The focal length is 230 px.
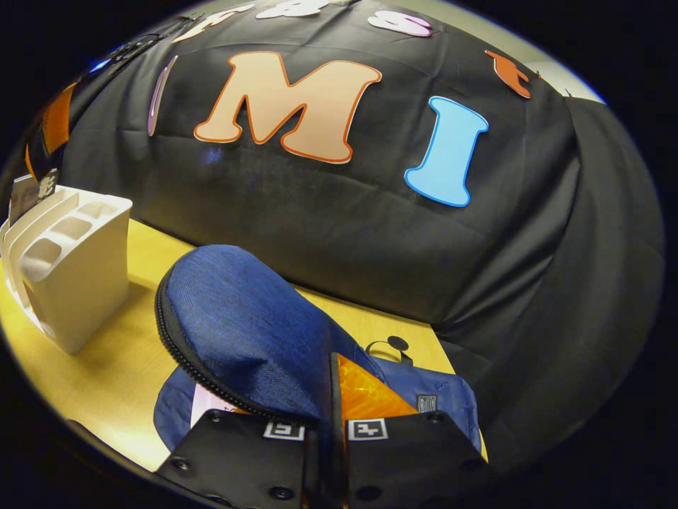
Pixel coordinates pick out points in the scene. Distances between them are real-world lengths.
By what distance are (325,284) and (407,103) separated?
0.497 meters

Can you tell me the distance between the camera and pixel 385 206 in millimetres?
434

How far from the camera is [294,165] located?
417mm

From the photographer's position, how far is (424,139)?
0.386 metres

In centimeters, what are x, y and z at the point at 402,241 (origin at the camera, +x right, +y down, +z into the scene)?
(13.3, -3.1, 45.4)

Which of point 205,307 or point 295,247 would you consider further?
point 295,247

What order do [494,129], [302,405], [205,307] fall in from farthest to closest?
[494,129] → [205,307] → [302,405]

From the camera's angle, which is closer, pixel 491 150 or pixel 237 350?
pixel 237 350

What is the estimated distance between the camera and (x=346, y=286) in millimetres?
501

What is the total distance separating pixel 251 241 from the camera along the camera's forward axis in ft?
1.575

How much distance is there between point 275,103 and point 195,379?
50.8 centimetres

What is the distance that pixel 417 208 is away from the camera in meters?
0.430

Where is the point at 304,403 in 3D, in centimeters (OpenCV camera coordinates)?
(-1.6, 8.1, 8.5)

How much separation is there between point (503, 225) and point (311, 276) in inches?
18.70

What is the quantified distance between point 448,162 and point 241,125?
17.39 inches

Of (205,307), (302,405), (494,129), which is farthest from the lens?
(494,129)

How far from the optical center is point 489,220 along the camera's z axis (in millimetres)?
423

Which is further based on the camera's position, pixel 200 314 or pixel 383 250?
pixel 383 250

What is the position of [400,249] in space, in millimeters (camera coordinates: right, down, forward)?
(128, -11, 460)

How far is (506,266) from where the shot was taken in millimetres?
453

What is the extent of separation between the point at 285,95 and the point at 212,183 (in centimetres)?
27.5

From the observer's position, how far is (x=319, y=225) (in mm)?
456

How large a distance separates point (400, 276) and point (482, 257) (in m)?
0.210
